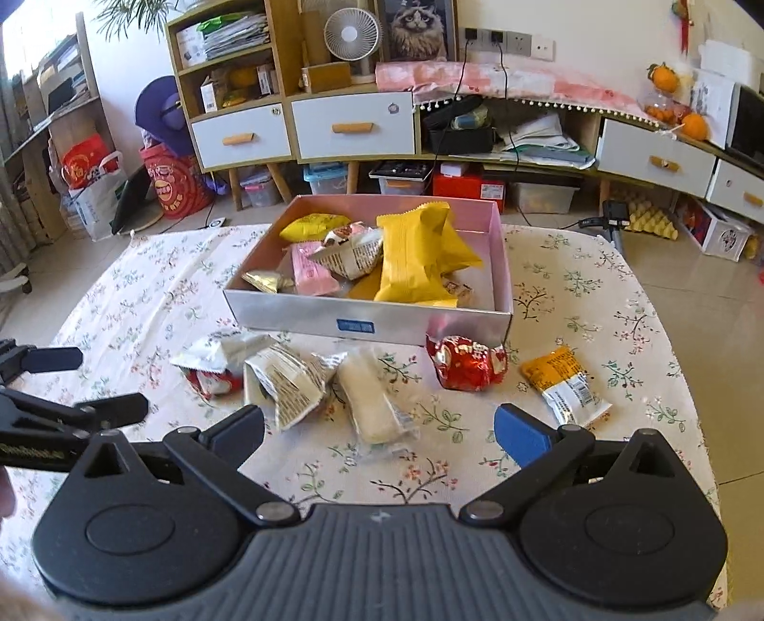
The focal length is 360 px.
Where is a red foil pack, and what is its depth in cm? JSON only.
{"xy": [471, 362], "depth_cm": 25.6}
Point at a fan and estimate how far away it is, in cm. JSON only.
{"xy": [351, 34], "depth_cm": 81.1}
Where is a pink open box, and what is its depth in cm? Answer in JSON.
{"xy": [367, 322], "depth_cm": 29.3}
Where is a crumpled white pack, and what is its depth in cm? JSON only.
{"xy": [291, 382], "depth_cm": 22.9}
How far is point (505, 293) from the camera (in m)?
0.289
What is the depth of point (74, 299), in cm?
103.2
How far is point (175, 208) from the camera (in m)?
1.268
